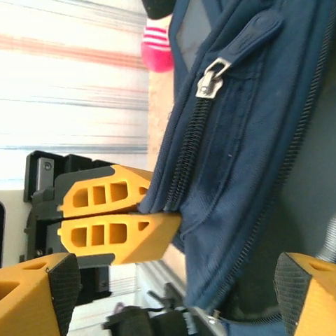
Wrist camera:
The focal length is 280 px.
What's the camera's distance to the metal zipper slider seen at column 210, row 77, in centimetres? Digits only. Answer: 11.6
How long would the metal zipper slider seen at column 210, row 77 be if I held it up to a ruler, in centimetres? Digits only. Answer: 1.9
